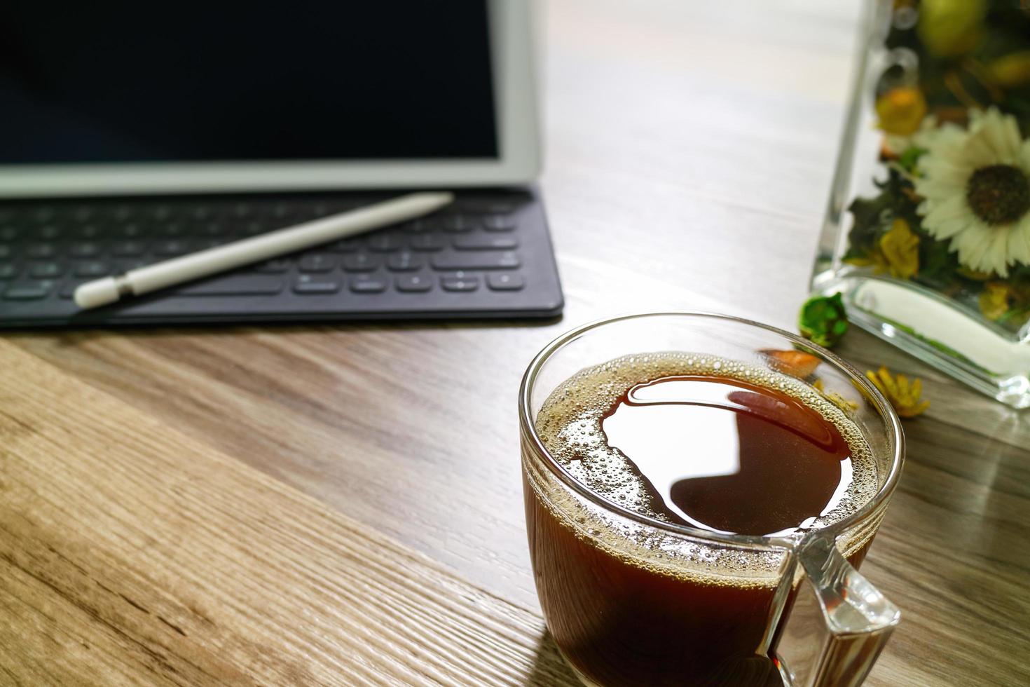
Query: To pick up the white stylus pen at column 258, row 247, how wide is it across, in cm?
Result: Approximately 1.0 centimeters.
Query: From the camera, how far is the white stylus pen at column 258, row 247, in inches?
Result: Approximately 22.0 inches.
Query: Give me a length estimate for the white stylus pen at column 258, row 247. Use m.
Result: Approximately 0.160 meters.
